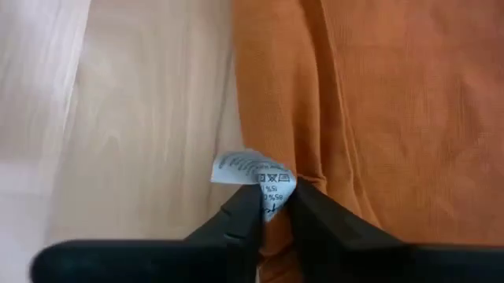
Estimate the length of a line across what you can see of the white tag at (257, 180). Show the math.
Actual size ≈ 2.8 cm
Opposite edges: (222, 154), (285, 202)
Apparent size = √((285 - 222)² + (202 - 154)²) = 79 px
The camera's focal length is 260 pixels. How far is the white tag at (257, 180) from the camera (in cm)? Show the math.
Distance from the camera = focal length × actual size / apparent size = 260 × 2.8 / 79 = 9.2 cm
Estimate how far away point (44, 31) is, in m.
0.096
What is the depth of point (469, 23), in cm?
10.6
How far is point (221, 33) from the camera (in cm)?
9.9
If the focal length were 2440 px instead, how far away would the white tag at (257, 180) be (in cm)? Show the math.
Distance from the camera = focal length × actual size / apparent size = 2440 × 2.8 / 79 = 86.5 cm
